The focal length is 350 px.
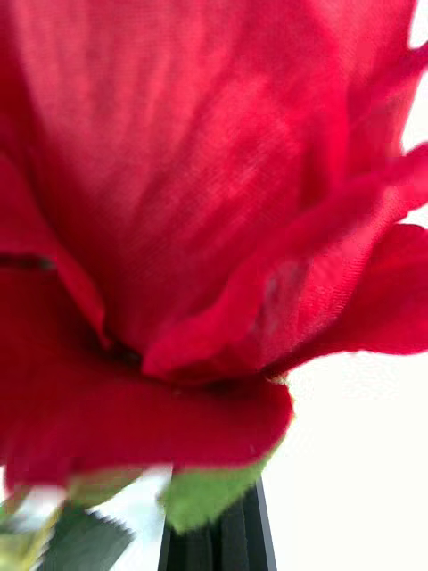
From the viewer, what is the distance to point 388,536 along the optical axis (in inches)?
4.52

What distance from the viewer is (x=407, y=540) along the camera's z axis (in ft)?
0.373
